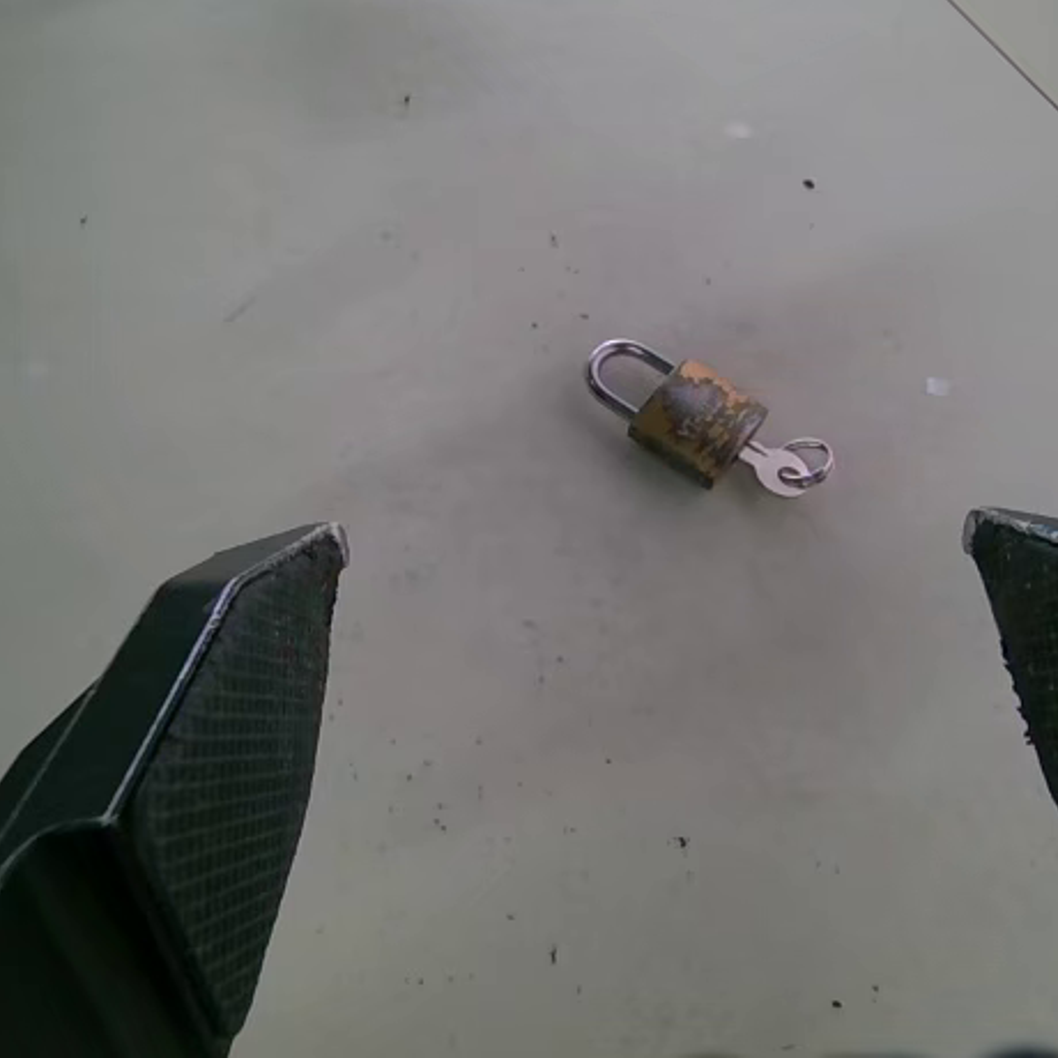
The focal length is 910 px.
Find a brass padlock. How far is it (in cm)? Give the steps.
Position in the image: (698, 424)
Edge pixels: (594, 355), (804, 491)
Size in the image = √((804 − 594)² + (491 − 355)²) = 250 px
True size ≈ 6.1 cm
Depth = focal length × true size / size in the image = 910 × 6.1 / 250 = 22.2 cm
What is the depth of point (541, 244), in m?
0.24
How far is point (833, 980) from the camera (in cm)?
15.0
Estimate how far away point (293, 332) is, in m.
0.22
